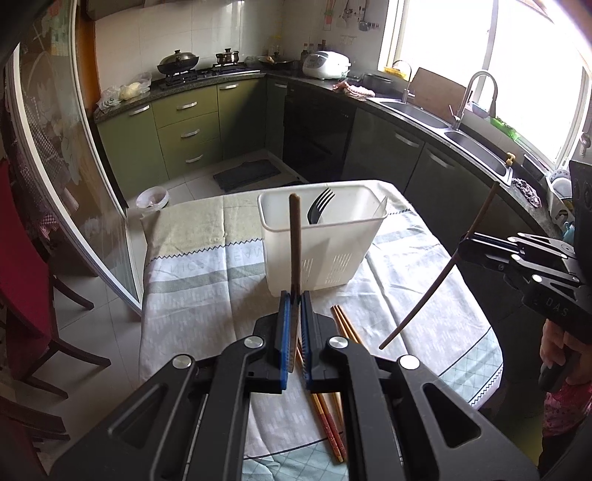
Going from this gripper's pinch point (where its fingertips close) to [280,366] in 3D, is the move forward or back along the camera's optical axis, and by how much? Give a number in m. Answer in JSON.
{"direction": "back", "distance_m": 0.058}

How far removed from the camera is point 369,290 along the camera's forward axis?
0.36 m

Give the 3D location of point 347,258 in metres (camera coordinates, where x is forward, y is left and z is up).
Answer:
(0.298, -0.072, -0.021)

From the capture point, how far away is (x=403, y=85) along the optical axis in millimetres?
1123

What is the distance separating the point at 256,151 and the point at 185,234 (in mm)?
1686

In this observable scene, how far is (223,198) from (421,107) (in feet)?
4.34

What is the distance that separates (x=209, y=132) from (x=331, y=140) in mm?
923

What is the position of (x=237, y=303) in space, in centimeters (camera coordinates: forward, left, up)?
(33.4, 8.6, -9.3)

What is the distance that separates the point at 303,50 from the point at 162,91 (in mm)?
1203

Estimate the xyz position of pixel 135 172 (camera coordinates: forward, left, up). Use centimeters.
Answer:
(131.4, 116.0, 50.9)

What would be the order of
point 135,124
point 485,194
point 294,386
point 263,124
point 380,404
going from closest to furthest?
1. point 380,404
2. point 294,386
3. point 485,194
4. point 135,124
5. point 263,124

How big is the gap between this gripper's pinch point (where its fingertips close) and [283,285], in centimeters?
18.9

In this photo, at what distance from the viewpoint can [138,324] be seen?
0.93m

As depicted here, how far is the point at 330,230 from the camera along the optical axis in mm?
240

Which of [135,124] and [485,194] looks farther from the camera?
[135,124]

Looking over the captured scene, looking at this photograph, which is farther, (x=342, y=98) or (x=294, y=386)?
(x=342, y=98)

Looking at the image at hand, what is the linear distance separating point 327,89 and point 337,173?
0.52 metres

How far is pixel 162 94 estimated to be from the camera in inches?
41.39

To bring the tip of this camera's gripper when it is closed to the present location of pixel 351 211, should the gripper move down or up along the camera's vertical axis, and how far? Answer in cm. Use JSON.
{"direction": "up", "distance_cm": 7.7}

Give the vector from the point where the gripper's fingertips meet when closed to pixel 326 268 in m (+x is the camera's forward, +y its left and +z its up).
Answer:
(0.175, -0.044, 0.001)

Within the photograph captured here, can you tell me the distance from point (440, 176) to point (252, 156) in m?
1.56

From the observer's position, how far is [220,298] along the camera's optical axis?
0.34m

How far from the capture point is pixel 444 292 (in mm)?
366

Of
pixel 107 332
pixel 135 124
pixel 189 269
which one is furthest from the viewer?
pixel 135 124

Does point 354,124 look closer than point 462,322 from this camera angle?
No

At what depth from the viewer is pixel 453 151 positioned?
2.237 ft

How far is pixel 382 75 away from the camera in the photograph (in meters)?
1.21
